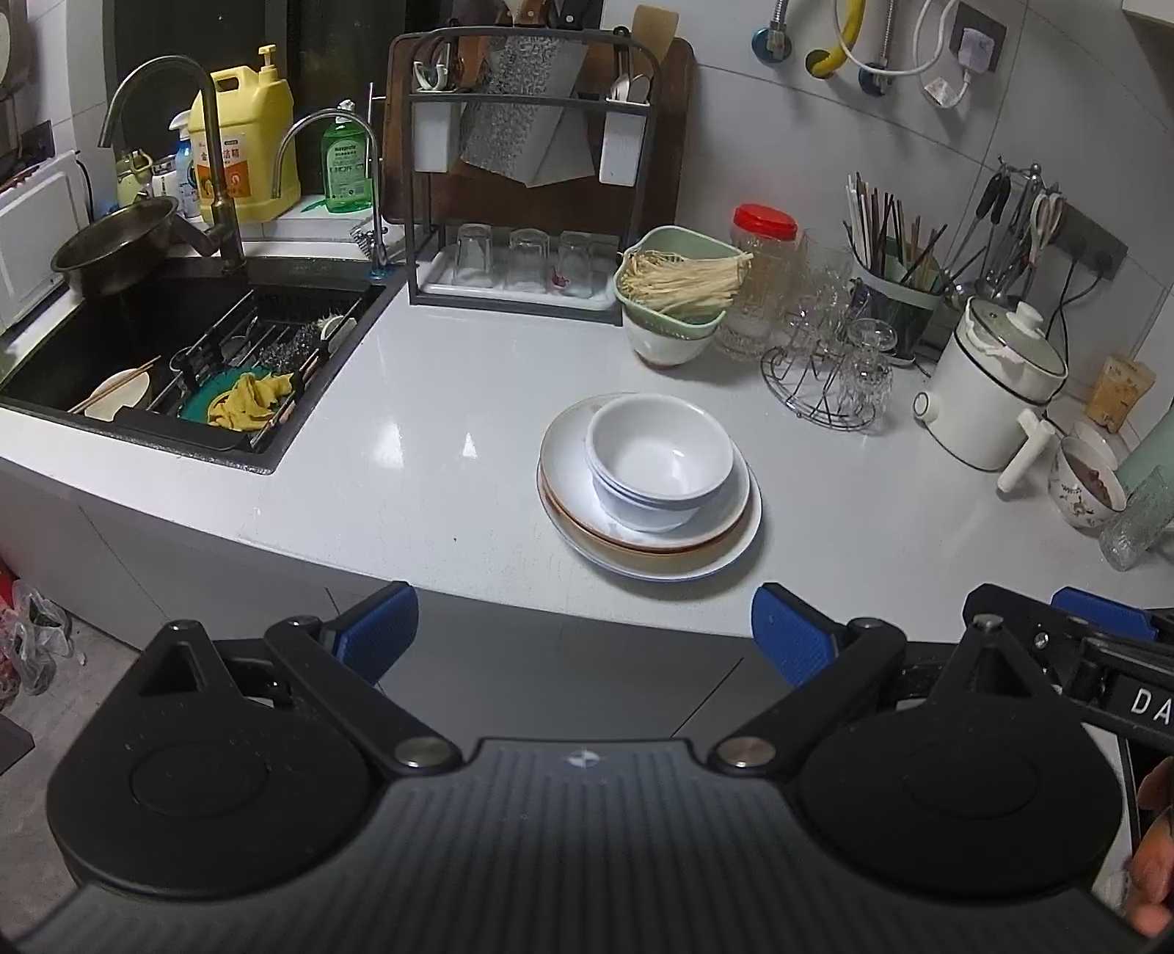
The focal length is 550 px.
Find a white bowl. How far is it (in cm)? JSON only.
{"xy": [658, 448], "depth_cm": 49.2}
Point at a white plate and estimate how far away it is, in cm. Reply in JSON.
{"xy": [564, 468], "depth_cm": 46.7}
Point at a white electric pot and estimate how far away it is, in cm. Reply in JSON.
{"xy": [996, 379], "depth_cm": 52.1}
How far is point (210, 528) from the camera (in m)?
0.41
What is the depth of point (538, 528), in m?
0.46
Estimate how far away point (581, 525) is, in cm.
41.1
